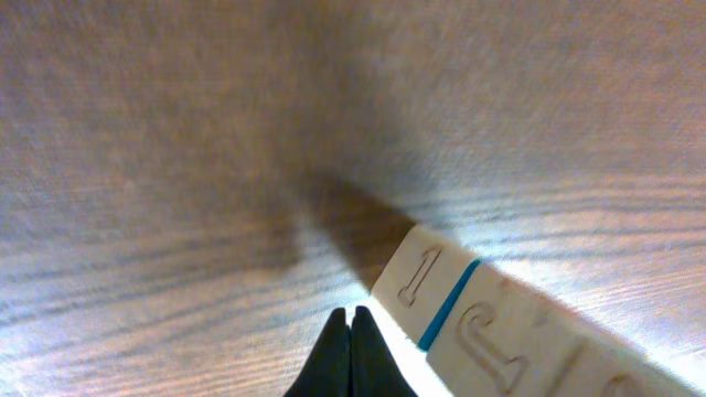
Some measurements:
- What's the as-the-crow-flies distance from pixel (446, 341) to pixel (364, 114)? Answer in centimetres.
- about 6.7 cm
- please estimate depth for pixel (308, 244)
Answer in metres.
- about 0.110 m
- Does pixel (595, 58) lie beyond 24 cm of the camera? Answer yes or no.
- no
